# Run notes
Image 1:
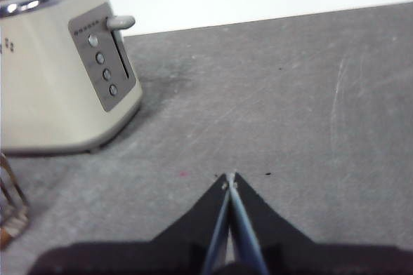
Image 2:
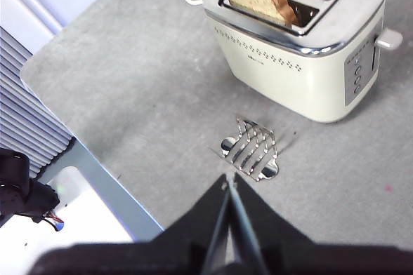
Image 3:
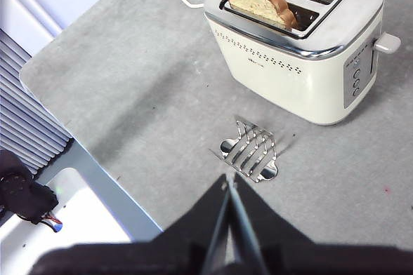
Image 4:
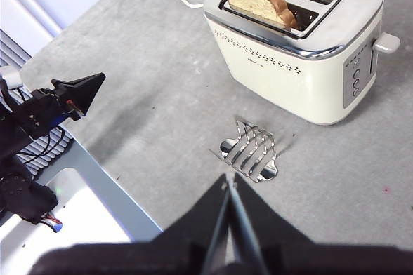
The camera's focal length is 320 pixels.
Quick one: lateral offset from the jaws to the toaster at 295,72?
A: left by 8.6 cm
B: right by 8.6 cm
B: right by 8.6 cm
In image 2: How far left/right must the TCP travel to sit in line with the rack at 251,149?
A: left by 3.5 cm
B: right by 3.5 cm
B: right by 3.5 cm
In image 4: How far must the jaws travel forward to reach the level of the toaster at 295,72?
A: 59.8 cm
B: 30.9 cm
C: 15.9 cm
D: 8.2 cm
B: 30.9 cm
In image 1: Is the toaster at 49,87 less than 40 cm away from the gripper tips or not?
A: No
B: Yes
B: Yes
